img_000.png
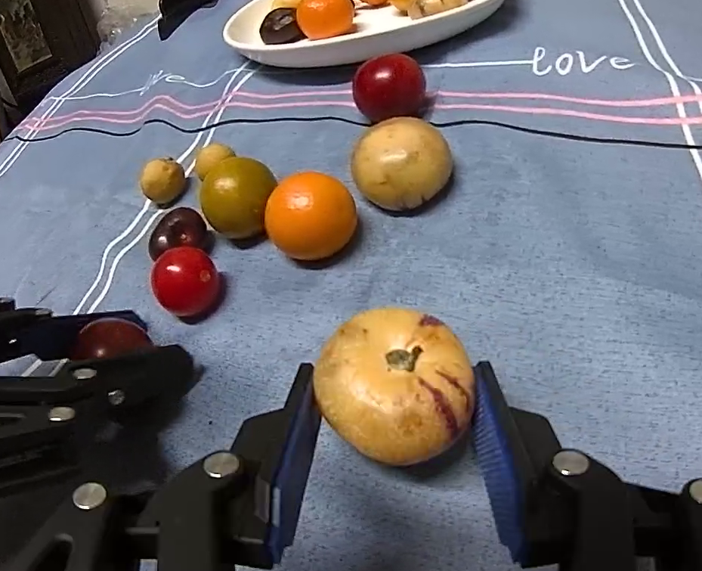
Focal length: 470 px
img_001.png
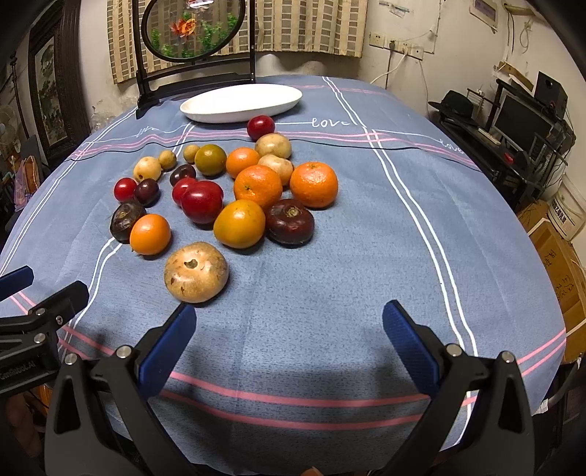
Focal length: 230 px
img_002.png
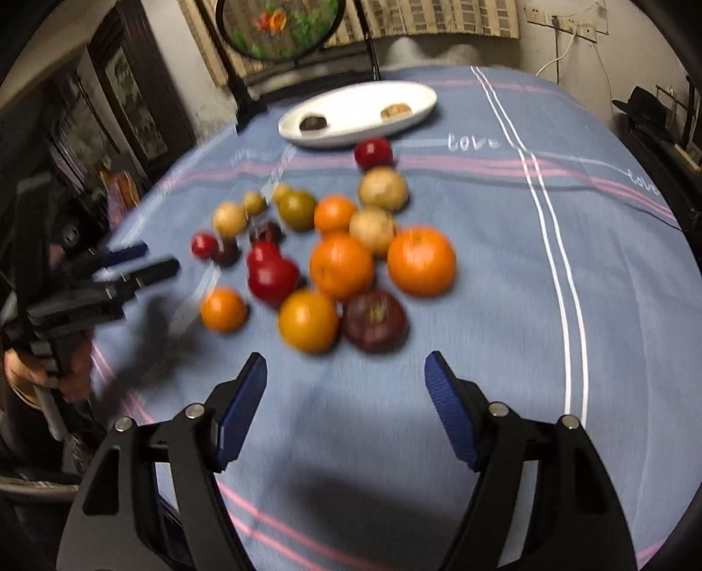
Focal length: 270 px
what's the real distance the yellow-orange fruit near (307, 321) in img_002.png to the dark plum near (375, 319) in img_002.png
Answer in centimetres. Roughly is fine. about 4 centimetres
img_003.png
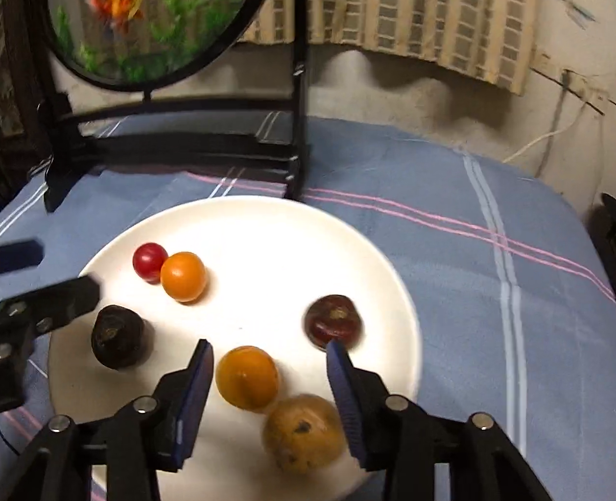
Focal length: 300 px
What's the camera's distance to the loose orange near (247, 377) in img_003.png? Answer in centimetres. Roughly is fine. about 15 centimetres
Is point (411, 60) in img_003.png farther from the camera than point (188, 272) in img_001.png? yes
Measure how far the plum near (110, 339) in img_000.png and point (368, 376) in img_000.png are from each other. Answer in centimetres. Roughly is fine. about 11 centimetres
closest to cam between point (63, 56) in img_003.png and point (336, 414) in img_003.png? point (336, 414) in img_003.png
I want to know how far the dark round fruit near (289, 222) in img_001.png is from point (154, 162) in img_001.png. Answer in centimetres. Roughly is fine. about 20 centimetres
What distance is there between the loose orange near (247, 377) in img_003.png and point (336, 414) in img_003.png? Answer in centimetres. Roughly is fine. about 5 centimetres
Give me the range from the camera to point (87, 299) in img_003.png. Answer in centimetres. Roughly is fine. about 11 centimetres
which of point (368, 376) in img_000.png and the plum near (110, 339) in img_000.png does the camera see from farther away the plum near (110, 339) in img_000.png
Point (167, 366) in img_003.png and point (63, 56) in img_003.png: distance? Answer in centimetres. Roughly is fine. about 38 centimetres
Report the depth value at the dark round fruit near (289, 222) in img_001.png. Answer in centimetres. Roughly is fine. about 17 centimetres
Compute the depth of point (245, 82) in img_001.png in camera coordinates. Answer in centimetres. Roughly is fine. about 52 centimetres
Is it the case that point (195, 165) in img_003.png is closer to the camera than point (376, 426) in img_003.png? no
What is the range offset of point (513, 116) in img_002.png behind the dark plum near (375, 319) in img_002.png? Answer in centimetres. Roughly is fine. about 12 centimetres
